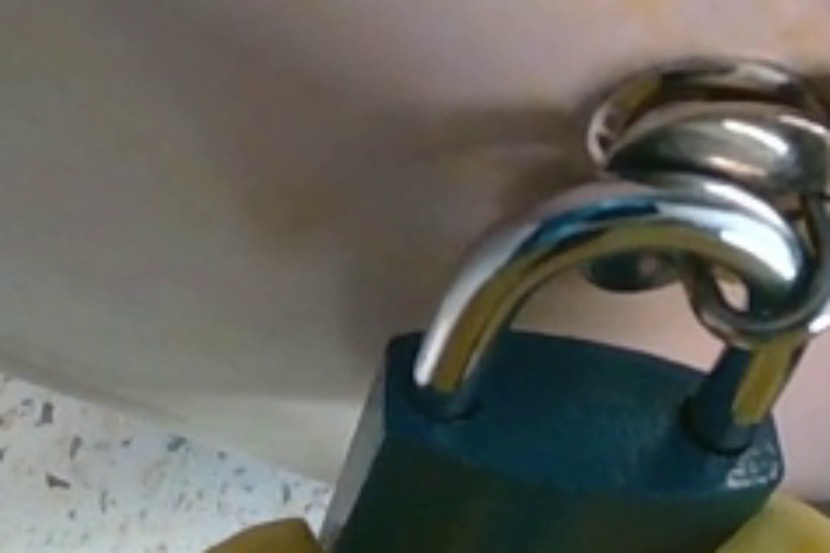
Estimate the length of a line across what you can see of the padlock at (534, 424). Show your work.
True size ≈ 2.4 cm
Endpoints: (382, 374), (764, 501)
Apparent size = √((764 - 382)² + (501 - 374)²) = 403 px
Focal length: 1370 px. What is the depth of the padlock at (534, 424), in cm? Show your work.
Distance from the camera = focal length · true size / apparent size = 1370 · 2.4 / 403 = 8.2 cm
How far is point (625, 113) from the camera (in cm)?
7.3
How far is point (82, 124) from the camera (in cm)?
8.5
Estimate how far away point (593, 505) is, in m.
0.077
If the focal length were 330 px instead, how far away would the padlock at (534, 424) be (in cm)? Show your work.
Distance from the camera = focal length · true size / apparent size = 330 · 2.4 / 403 = 2.0 cm
